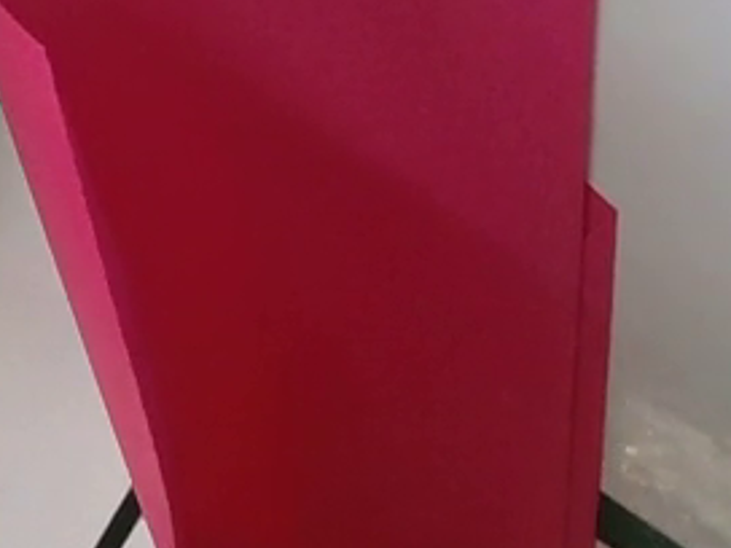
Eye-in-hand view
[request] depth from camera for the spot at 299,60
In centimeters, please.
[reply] Around 13.4 cm.
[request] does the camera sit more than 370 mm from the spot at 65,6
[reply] Nope.
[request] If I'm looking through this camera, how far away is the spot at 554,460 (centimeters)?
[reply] Around 10.8 cm.
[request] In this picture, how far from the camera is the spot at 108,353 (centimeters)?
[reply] Around 13.8 cm.
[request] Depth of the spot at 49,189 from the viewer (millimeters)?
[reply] Around 154 mm.
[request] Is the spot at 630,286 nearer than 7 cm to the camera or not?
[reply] Nope.
